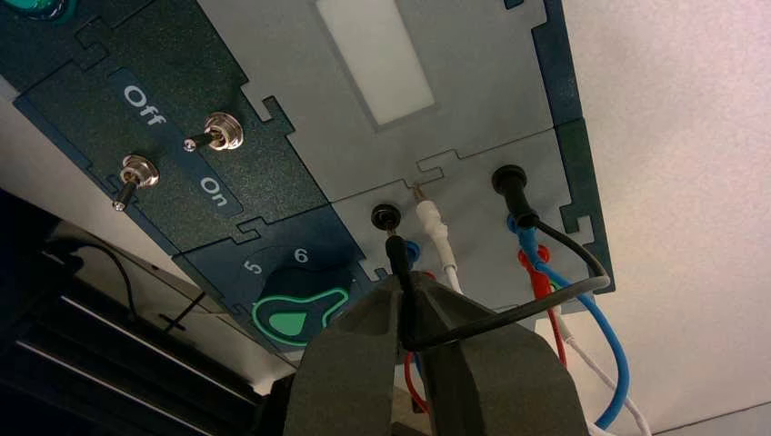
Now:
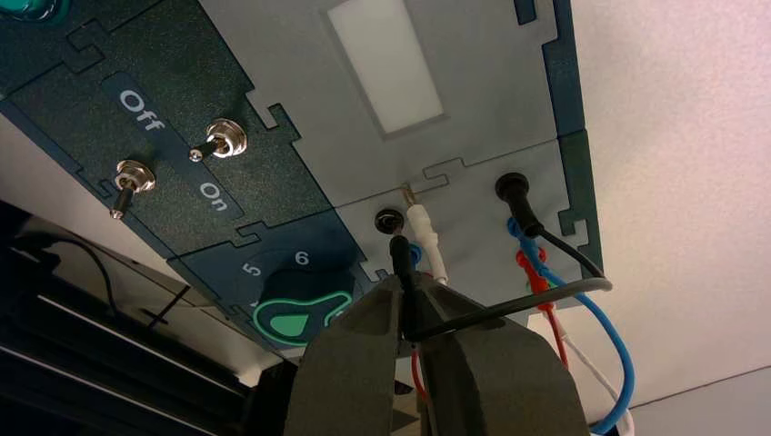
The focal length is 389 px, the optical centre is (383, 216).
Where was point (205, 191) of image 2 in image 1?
[205, 186]
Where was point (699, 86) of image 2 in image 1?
[716, 81]
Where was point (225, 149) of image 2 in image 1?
[222, 142]
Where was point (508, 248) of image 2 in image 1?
[510, 246]
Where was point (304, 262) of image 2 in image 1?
[303, 259]
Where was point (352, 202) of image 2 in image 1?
[347, 196]
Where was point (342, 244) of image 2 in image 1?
[340, 241]
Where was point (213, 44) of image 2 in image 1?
[208, 38]
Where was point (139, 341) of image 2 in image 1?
[155, 345]
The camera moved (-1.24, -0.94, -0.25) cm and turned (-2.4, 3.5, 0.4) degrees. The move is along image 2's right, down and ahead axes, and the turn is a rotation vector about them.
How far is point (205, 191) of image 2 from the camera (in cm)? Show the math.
Match in image 1: (205, 186)
Lens distortion: small
Corrected for the turn = (205, 186) rotated by (2.4, -3.5, -0.4) degrees = (174, 170)
Shift in x = 174 - 205 = -31 px
Pixels from centre = 174 - 383 = -209 px
Depth = (focal length * move right - pixels from centre * move ahead) / shift = (389 * (-1.24) - (-209) * (-0.25)) / (-31) = (-482.36 - 52.25) / (-31) = -534.61 / (-31) = 17.2 cm
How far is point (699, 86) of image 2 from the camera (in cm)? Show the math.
Match in image 1: (716, 81)
Lens distortion: small
Corrected for the turn = (716, 81) rotated by (2.4, -3.5, -0.4) degrees = (680, 67)
Shift in x = 680 - 699 = -19 px
Pixels from centre = 680 - 383 = 297 px
Depth = (focal length * move right - pixels from centre * move ahead) / shift = (389 * (-1.24) - 297 * (-0.25)) / (-19) = (-482.36 - (-74.25)) / (-19) = -408.11 / (-19) = 21.5 cm
